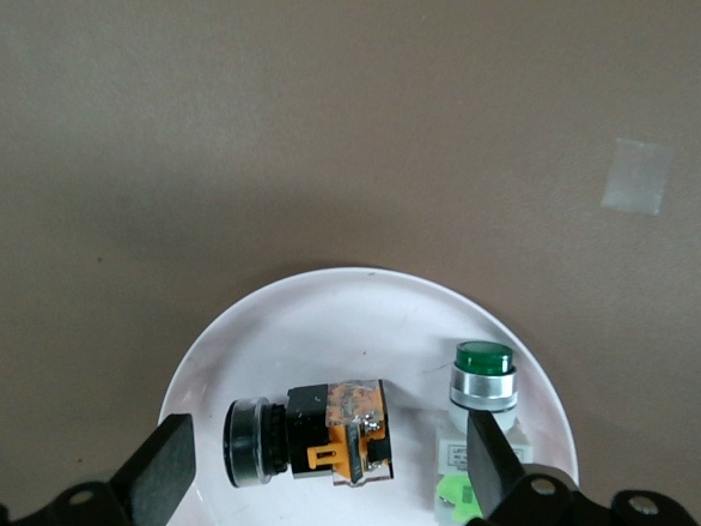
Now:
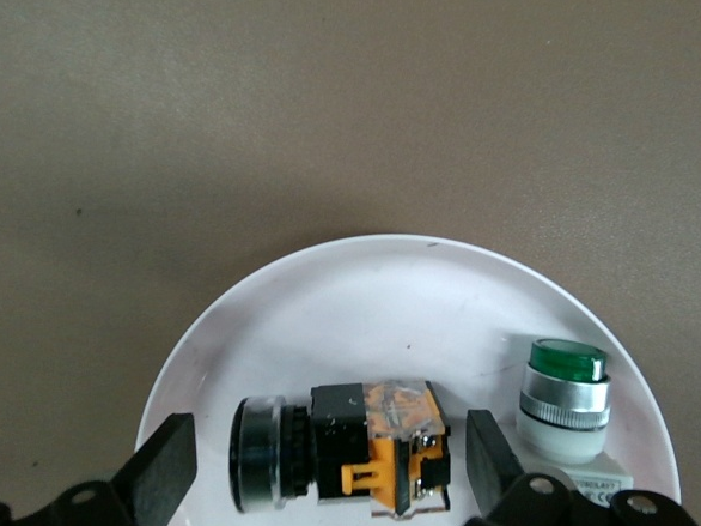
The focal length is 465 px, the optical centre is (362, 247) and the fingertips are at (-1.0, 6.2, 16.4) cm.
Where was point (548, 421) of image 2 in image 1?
[469, 407]
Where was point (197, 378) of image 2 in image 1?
[200, 386]
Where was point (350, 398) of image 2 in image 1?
[315, 396]
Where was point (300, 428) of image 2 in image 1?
[277, 421]
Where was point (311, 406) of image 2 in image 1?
[288, 404]
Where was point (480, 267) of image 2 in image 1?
[415, 289]
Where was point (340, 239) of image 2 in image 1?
[302, 272]
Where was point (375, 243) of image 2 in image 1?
[329, 275]
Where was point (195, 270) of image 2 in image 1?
[200, 291]
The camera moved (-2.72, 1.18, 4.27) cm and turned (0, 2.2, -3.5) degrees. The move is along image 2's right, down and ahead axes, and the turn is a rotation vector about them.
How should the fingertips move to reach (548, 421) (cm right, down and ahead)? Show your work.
In image 1: (469, 407)
Lens distortion: small
Without the rotation = (469, 407) rotated by (0, -2.2, 3.5) degrees = (441, 411)
Disparity in x = 441 - 548 = -107 px
Pixels from centre = 441 - 362 = 79 px
Depth = (focal length * move right - pixels from centre * move ahead) / disparity = (465 * (-2.72) - 79 * 4.27) / (-107) = (-1264.8 - 337.33) / (-107) = -1602.13 / (-107) = 15.0 cm
Right of the camera = (x - centre x) * depth / focal length = (548 - 362) * 15.0 / 465 = 6.0 cm
Down from the camera = (y - centre y) * depth / focal length = (421 - 247) * 15.0 / 465 = 5.6 cm
Offset = (right, down, depth) - fingertips = (6.0, 5.6, 15.0) - (-1.0, 6.2, 16.4) = (7.0, -0.6, -1.4) cm
Between the fingers? no
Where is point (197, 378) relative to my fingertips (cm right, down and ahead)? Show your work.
In image 1: (200, 386)
Lens distortion: small
Without the rotation = (200, 386) rotated by (0, -2.2, 3.5) degrees = (171, 377)
Disparity in x = 171 - 197 = -26 px
Pixels from centre = 171 - 362 = -191 px
Depth = (focal length * move right - pixels from centre * move ahead) / disparity = (465 * (-2.72) - (-191) * 4.27) / (-26) = (-1264.8 - (-815.57)) / (-26) = -449.23 / (-26) = 17.3 cm
Right of the camera = (x - centre x) * depth / focal length = (197 - 362) * 17.3 / 465 = -6.1 cm
Down from the camera = (y - centre y) * depth / focal length = (378 - 247) * 17.3 / 465 = 4.9 cm
Offset = (right, down, depth) - fingertips = (-6.1, 4.9, 17.3) - (-1.0, 6.2, 16.4) = (-5.1, -1.3, 0.9) cm
Between the fingers? no
